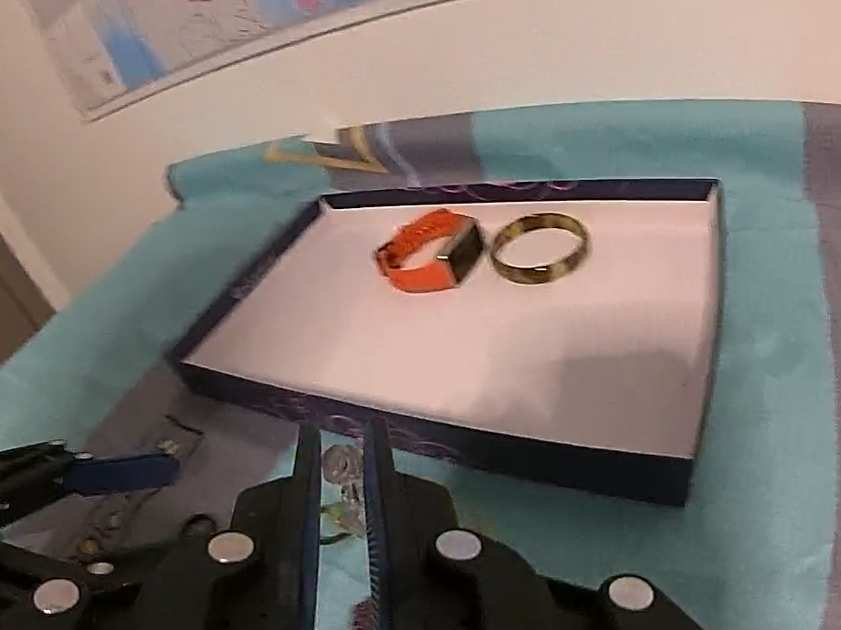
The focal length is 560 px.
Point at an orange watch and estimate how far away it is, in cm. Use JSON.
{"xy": [463, 245], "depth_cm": 32.7}
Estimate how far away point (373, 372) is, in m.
0.303
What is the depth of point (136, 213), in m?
0.888
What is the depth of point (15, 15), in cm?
70.8
